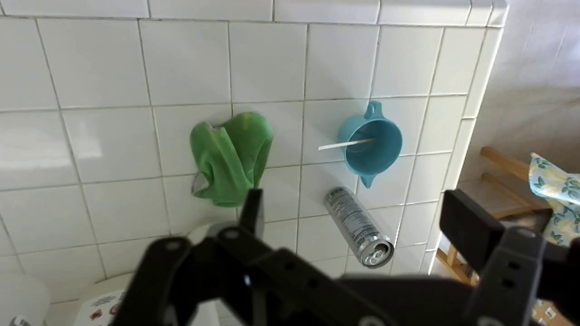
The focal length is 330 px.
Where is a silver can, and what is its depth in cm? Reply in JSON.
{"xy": [359, 226], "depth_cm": 50.5}
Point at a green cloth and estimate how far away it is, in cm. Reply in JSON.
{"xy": [231, 163], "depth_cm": 49.3}
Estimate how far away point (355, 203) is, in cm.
55.1
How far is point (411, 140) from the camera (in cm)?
60.0
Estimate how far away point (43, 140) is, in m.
0.446
